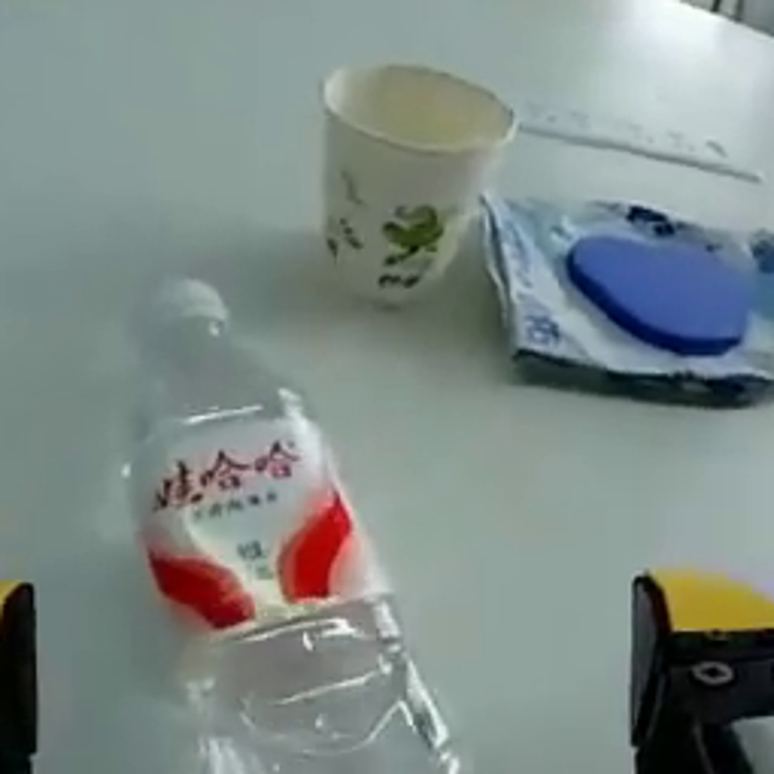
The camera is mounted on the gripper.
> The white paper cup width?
From the image, the width of the white paper cup is estimated at 2.3in.
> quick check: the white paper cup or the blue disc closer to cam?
Weighing the white paper cup against the blue disc for camera distance, the nearer is the white paper cup.
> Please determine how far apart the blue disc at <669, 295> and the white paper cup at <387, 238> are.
The segment joining the blue disc at <669, 295> and the white paper cup at <387, 238> has a length of 5.8in.
